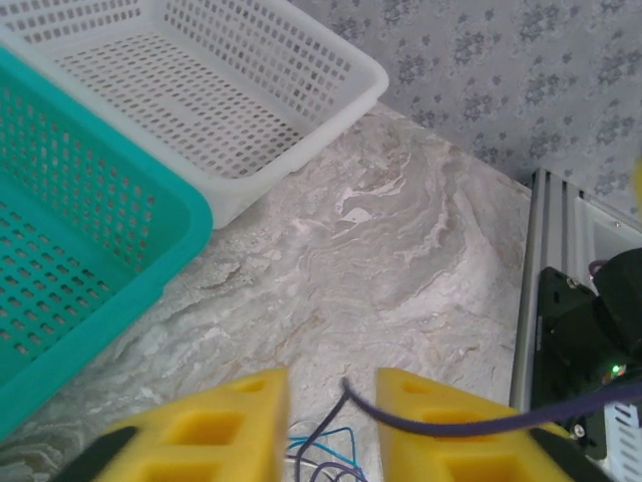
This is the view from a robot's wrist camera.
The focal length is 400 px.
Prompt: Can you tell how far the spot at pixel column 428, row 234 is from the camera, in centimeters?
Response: About 44.4 centimeters.

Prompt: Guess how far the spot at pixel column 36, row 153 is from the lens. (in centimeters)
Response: 28.0 centimeters.

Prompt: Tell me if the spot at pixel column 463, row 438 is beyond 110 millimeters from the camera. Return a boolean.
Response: false

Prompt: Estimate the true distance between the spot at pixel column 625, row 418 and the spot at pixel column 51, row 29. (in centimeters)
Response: It's about 69.9 centimeters.

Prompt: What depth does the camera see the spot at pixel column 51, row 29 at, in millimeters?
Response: Estimated at 402 millimeters.

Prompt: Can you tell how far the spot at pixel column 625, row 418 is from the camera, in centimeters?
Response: It's 38.3 centimeters away.

